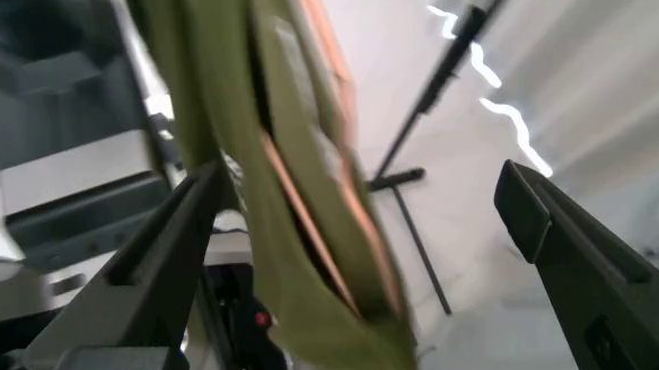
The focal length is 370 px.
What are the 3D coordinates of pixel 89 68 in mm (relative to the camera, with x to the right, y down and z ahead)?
(-264, -129, 401)

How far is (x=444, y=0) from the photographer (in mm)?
1642

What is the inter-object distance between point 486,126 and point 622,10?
557mm

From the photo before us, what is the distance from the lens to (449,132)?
4.675 feet

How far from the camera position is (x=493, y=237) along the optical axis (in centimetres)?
127.0

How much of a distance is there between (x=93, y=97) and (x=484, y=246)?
120.6cm

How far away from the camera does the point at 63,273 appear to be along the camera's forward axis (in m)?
0.338

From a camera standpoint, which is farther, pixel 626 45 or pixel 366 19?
pixel 366 19

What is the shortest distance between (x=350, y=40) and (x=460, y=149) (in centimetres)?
64.9

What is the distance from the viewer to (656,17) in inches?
36.87

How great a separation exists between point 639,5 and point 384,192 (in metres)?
0.889

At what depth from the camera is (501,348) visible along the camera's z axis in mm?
624

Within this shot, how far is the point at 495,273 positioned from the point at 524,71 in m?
0.748

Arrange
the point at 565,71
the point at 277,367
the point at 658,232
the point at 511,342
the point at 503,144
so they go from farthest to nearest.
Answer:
the point at 503,144, the point at 565,71, the point at 277,367, the point at 511,342, the point at 658,232

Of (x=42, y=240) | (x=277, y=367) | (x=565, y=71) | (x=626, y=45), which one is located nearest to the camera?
(x=42, y=240)

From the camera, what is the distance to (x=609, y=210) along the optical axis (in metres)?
0.548

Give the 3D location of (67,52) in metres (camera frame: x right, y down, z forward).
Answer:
(-0.285, -0.145, 0.395)

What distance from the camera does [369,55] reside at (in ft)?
4.982

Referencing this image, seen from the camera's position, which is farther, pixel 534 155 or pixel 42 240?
pixel 534 155

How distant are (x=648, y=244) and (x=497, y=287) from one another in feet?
2.623

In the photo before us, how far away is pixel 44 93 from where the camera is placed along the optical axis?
15.28 inches

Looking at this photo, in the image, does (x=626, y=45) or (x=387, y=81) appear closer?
(x=626, y=45)

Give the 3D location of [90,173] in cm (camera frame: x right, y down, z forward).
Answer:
(-23.4, -1.2, 35.9)
